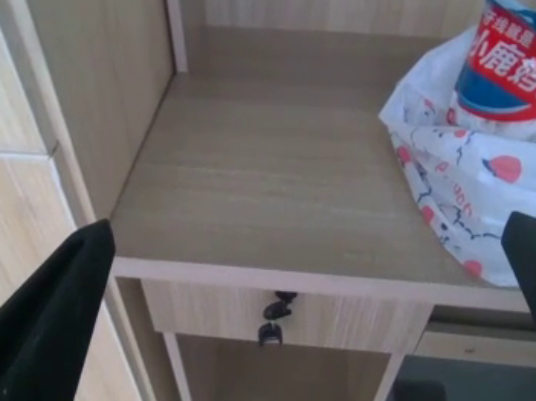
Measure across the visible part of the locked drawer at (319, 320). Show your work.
Actual span ≈ 28.2 cm
Edges: (148, 306), (424, 329)
Apparent span = √((424 − 148)² + (329 − 306)²) = 277 px
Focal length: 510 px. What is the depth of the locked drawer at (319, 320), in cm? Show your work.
Depth = focal length × actual span / apparent span = 510 × 28.2 / 277 = 51.9 cm
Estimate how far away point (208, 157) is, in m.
0.540
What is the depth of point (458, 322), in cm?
51.7
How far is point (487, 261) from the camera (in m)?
0.423
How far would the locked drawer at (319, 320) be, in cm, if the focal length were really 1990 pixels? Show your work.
Depth = focal length × actual span / apparent span = 1990 × 28.2 / 277 = 202.6 cm
